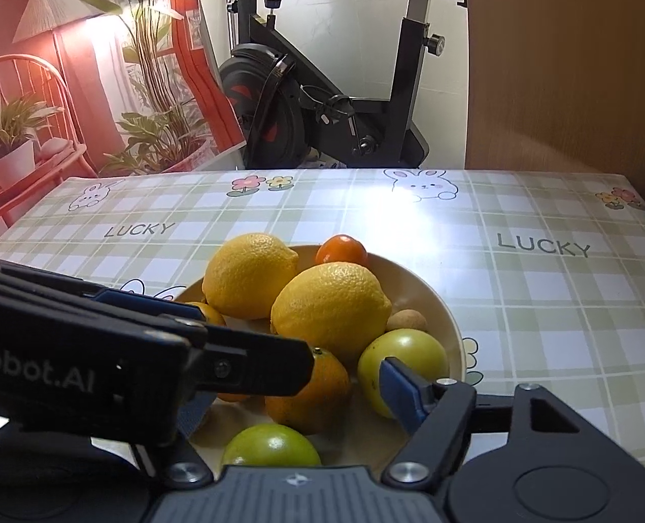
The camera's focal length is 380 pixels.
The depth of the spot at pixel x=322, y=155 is 51.8 inches.
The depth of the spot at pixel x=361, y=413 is 7.5 inches.
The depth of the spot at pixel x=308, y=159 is 51.6 inches.
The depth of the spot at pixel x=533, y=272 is 10.4 inches.
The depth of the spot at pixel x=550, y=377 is 7.6 inches.
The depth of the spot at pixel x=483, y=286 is 10.3 inches.
